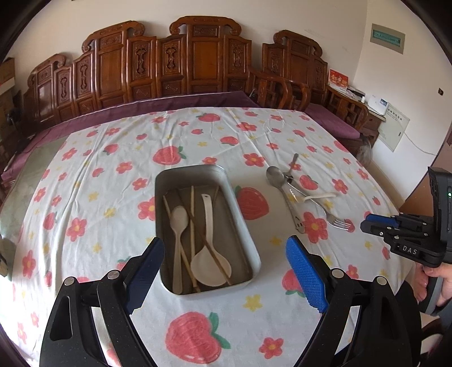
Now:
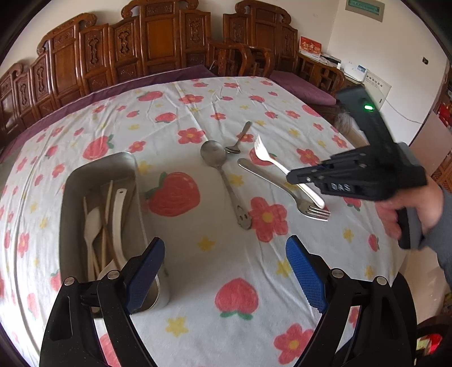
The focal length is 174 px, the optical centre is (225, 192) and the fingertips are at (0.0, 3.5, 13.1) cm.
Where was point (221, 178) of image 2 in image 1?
[282, 196]
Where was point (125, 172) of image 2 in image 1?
[207, 181]
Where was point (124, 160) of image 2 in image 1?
[211, 172]
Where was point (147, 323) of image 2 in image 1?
[227, 302]
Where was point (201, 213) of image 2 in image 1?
[270, 219]
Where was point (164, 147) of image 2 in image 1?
[234, 166]
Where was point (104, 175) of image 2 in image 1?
[186, 180]
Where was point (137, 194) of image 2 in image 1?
[233, 201]
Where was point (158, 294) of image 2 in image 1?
[256, 273]
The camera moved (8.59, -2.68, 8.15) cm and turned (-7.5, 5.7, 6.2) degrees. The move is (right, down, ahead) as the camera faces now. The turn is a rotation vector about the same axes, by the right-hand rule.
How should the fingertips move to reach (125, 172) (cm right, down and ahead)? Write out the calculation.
Same point in image 1: (207, 181)
Lens distortion: too large to triangulate
Depth by eye ≈ 23.8 cm
Right of the camera ≈ -15.7 cm
Down from the camera ≈ -3.1 cm
Offset = (right, down, depth) - fingertips = (-15.7, -3.1, 23.8) - (0.0, 3.5, 13.1) = (-15.7, -6.6, 10.7) cm
Between the fingers? no
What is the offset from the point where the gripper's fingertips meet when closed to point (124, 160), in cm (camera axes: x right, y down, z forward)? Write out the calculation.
Same point in image 1: (211, 172)
Lens distortion: too large to triangulate
Depth by eye ≈ 22.0 cm
Right of the camera ≈ -14.7 cm
Down from the camera ≈ -4.6 cm
Offset = (right, down, depth) - fingertips = (-14.7, -4.6, 22.0) - (0.0, 3.5, 13.1) = (-14.7, -8.1, 8.9) cm
Between the fingers? no
